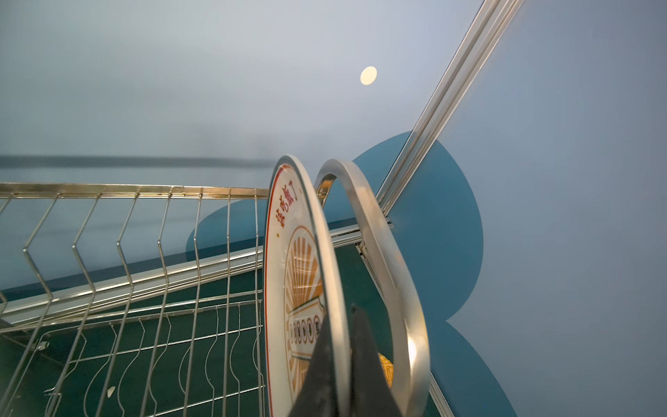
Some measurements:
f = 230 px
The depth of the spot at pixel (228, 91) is 27 centimeters.
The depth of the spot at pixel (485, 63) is 37 centimeters.
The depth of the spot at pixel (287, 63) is 27 centimeters.
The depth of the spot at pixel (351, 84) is 33 centimeters.
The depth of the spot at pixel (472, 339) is 44 centimeters.
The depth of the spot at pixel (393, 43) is 31 centimeters.
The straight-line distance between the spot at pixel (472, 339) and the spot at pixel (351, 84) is 48 centimeters.
